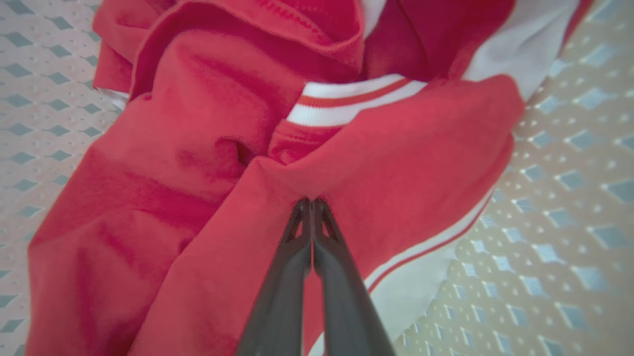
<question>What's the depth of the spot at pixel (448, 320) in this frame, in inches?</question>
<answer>Its depth is about 4.9 inches.</answer>
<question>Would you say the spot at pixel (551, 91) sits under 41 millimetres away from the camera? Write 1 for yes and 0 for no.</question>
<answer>0</answer>
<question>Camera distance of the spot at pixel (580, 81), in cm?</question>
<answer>I'd say 7.3 centimetres.</answer>
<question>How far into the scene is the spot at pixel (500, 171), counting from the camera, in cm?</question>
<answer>I'd say 10.5 centimetres.</answer>
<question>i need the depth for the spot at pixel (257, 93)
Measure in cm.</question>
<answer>Estimated at 10.9 centimetres.</answer>
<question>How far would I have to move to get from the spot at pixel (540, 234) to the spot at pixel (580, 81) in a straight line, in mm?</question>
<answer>The distance is about 53 millimetres.</answer>
